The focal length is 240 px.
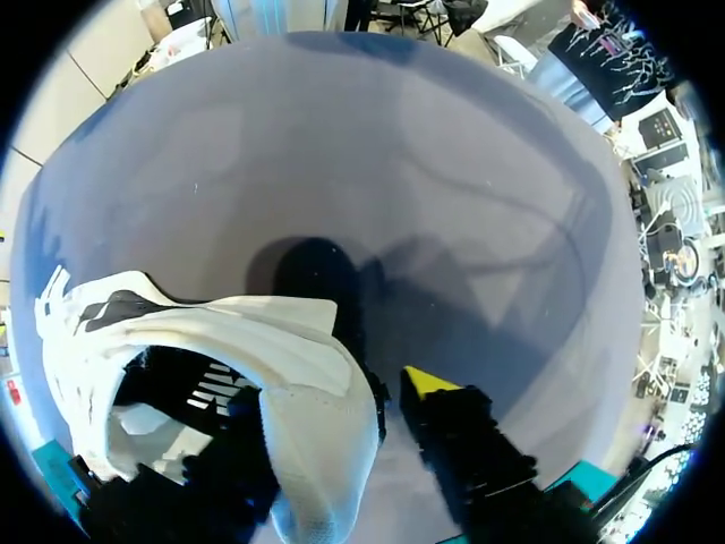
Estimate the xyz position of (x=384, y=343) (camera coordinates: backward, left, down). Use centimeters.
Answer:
(-15.3, -1.6, 4.4)

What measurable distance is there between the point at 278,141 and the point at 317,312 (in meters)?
0.130

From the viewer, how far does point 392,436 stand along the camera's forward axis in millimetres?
149

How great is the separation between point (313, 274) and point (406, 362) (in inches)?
3.35

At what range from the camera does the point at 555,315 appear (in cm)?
17.7

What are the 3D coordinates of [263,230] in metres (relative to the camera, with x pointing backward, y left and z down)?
(-0.147, 0.064, -0.031)

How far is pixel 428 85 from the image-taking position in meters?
0.175

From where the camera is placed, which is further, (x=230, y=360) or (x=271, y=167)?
(x=271, y=167)

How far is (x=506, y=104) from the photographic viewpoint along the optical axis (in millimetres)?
190

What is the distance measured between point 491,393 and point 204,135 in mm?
325

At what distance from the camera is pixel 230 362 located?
0.072 metres

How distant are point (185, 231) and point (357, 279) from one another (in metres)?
0.132

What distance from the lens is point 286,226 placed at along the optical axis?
0.149 meters

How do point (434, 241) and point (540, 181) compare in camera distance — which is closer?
point (434, 241)

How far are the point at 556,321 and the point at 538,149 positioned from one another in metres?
0.194

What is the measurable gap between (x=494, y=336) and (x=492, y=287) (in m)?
0.039

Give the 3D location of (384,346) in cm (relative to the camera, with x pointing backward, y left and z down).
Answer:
(-15.3, -1.6, 4.5)

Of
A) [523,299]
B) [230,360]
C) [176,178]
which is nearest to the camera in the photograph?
[230,360]

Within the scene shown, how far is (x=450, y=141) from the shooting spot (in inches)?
6.75

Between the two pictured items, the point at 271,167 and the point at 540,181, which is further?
the point at 540,181

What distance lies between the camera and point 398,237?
0.521 feet

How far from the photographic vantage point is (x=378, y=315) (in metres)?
0.154

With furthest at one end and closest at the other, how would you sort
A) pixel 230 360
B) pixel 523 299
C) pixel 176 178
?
pixel 523 299 > pixel 176 178 > pixel 230 360
